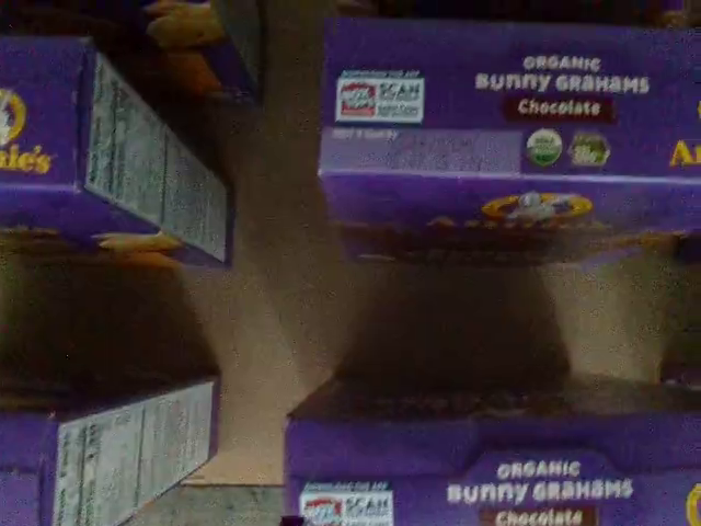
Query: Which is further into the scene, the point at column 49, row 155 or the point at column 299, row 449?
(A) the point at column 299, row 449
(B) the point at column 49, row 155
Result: (B) the point at column 49, row 155
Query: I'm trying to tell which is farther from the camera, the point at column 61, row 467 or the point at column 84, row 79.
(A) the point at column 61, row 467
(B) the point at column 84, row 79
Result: (B) the point at column 84, row 79
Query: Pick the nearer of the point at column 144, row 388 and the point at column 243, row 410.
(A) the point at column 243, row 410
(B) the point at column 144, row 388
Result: (B) the point at column 144, row 388
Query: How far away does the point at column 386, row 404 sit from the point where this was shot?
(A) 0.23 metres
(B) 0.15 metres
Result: (A) 0.23 metres
